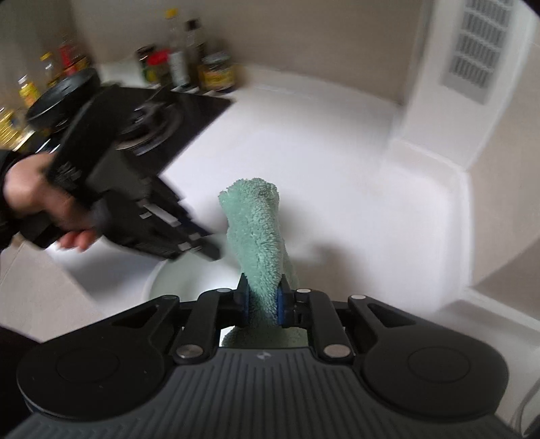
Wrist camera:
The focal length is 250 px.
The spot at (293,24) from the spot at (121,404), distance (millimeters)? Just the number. 617
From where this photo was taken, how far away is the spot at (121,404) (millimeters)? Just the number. 36
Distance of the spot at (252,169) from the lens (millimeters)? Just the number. 410
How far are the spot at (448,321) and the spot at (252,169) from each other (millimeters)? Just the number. 388
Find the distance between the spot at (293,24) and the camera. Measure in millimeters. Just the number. 420
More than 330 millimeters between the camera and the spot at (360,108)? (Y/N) Y.
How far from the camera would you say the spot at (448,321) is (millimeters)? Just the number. 267
